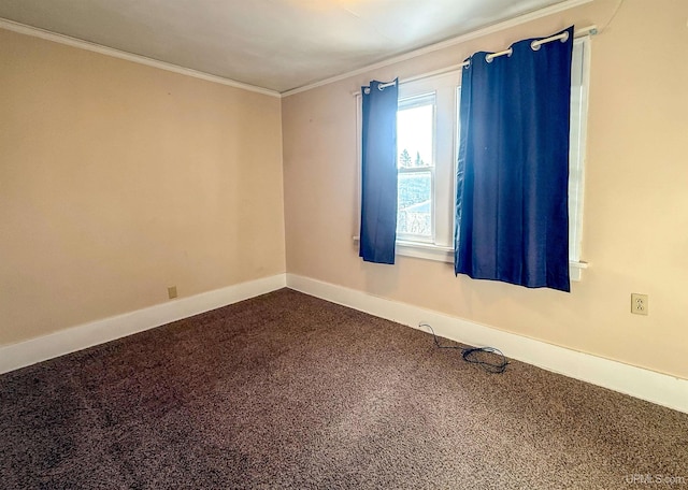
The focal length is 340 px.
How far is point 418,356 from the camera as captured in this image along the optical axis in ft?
8.15

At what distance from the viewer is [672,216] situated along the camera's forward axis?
5.99 feet

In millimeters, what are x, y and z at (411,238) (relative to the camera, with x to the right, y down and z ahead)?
(580, -60, 2953)

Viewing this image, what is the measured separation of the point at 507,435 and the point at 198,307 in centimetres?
282

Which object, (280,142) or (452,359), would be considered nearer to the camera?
(452,359)

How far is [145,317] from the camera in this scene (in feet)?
9.89

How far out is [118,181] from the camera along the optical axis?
9.10 ft

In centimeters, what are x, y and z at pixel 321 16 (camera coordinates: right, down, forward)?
(-14, -144, 215)

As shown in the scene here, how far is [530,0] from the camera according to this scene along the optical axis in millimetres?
2004

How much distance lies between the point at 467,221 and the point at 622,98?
1092 mm

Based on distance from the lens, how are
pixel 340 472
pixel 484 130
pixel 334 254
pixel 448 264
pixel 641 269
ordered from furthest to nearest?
pixel 334 254 → pixel 448 264 → pixel 484 130 → pixel 641 269 → pixel 340 472

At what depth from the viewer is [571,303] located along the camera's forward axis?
219 centimetres

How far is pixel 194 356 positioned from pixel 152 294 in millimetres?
891

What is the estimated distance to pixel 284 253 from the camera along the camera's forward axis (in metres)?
4.14

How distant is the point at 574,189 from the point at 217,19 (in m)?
2.47

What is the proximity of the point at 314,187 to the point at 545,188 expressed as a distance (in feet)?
7.35

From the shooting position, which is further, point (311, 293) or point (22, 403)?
point (311, 293)

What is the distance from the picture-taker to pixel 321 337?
2.80 m

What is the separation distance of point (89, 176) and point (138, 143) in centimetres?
46

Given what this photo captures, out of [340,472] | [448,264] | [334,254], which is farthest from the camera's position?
[334,254]

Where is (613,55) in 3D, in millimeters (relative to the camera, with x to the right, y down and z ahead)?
(1512, -1065, 1920)

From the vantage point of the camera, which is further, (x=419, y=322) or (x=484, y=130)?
(x=419, y=322)

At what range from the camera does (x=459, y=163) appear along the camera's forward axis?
2484 mm
